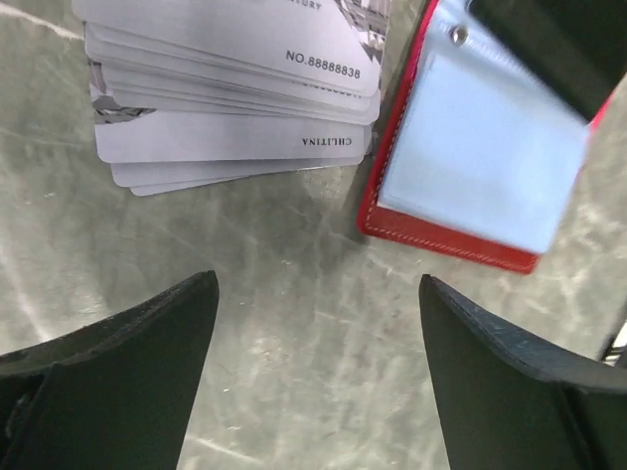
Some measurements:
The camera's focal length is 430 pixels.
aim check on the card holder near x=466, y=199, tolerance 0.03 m No.
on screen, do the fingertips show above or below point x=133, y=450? Above.
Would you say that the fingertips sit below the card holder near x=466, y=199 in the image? Yes.
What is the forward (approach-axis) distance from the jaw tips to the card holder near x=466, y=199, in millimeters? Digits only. 39
